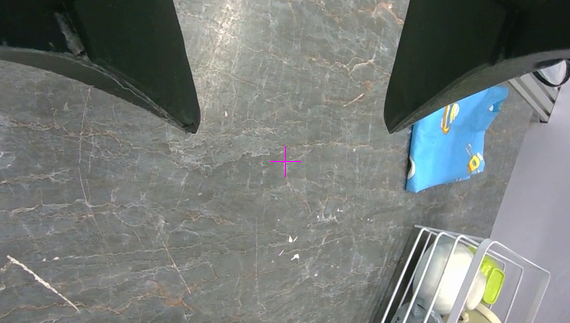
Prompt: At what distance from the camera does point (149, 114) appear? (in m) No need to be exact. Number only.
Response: 0.26

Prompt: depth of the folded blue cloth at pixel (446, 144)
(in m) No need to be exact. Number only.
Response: 0.48

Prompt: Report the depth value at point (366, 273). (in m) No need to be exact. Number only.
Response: 0.46

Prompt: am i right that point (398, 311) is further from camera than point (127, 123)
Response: yes

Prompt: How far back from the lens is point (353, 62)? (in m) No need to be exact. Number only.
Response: 0.36

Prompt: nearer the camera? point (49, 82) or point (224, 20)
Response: point (49, 82)

